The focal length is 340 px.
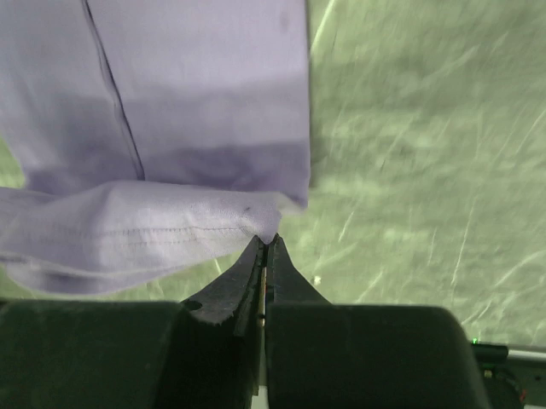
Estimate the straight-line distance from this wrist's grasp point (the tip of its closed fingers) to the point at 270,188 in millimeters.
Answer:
102

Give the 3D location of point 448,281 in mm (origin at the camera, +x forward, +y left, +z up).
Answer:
(285, -144, -67)

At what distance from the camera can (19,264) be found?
0.781ft

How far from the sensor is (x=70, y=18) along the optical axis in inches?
7.79

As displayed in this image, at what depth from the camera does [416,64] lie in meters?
0.192

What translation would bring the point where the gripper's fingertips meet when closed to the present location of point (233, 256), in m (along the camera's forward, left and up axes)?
(0.146, 0.036, -0.028)

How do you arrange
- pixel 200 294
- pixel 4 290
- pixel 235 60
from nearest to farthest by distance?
pixel 200 294 → pixel 235 60 → pixel 4 290

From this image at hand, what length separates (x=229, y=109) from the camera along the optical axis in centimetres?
21.8

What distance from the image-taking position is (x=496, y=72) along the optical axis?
0.190 meters

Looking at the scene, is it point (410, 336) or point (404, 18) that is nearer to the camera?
point (410, 336)

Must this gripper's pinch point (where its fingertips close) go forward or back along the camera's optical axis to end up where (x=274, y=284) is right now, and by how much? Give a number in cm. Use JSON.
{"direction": "back", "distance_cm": 5.8}

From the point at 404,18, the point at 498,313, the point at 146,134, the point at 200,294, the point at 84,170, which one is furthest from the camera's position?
the point at 498,313

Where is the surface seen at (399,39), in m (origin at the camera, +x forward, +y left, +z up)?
(0.186, -0.067, 0.092)

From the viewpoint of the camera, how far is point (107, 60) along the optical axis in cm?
21.1

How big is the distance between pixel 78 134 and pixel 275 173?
0.147 meters

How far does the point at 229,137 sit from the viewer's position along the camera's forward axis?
0.230m

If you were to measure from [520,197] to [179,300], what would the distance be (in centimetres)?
31.3

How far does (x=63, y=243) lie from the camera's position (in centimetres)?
21.2

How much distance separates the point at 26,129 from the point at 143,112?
0.097 metres

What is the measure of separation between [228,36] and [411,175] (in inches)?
5.89

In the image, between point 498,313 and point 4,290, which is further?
point 4,290

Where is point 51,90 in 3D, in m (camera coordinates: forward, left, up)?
(0.226, 0.156, 0.077)

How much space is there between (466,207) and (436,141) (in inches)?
2.36

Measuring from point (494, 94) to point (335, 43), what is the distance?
0.324ft

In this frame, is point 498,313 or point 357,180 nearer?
point 357,180

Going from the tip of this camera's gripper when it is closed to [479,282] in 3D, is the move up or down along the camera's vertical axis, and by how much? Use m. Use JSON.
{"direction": "down", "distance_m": 0.049}

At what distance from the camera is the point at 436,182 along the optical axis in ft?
0.766
